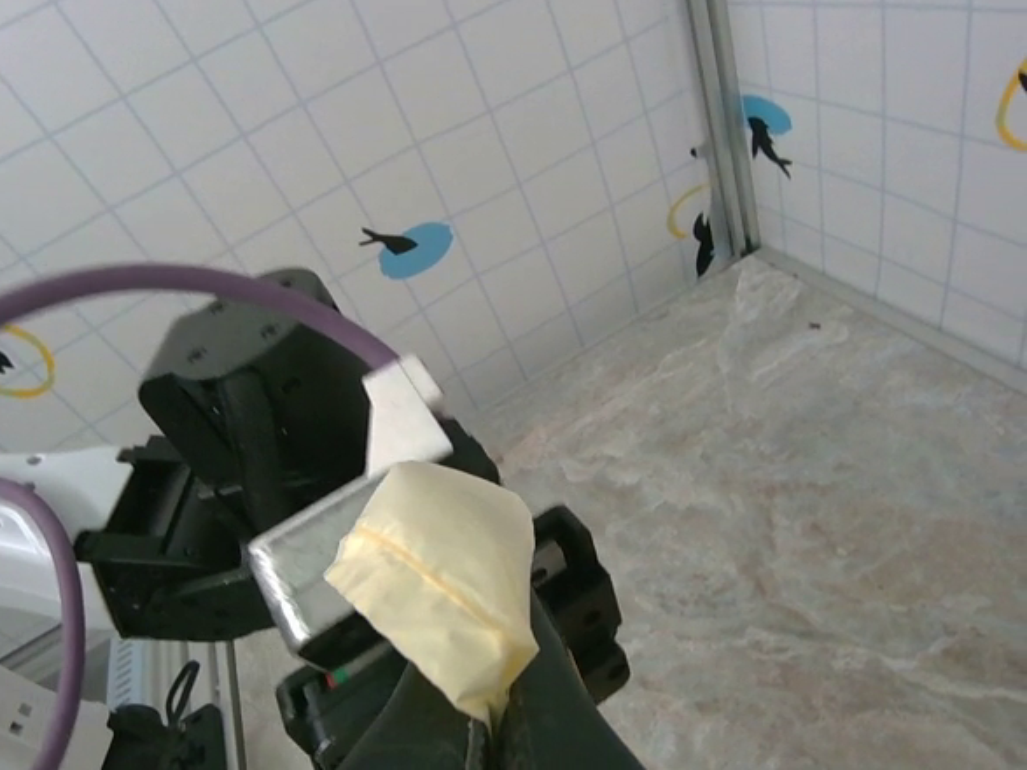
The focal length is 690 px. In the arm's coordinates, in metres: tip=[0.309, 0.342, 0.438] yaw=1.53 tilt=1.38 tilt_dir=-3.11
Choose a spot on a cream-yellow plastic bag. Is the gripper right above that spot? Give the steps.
Cream-yellow plastic bag: at (434, 560)
Going straight down, the gripper lands at: (488, 601)
Error right in the picture ≈ 0.001 m
Error up in the picture ≈ -0.009 m, after correcting for the viewing angle (in raw pixels, the point is above the landing spot)
Picture right, in the arm's axes = (cos(yaw), sin(yaw)) = (cos(1.53), sin(1.53)) = (0.041, 0.999)
Picture up, in the arm's axes = (-sin(yaw), cos(yaw)) = (-0.999, 0.041)
Move = error right · picture right + error up · picture up = 0.001 · (0.041, 0.999) + (-0.009) · (-0.999, 0.041) = (0.009, 0.001) m
Target = tip + move = (0.309, 0.342) + (0.009, 0.001) = (0.318, 0.343) m
Length of the move = √(0.009² + 0.001²) = 0.009 m
Lined up (within 0.02 m)? 0.009 < 0.02, so yes
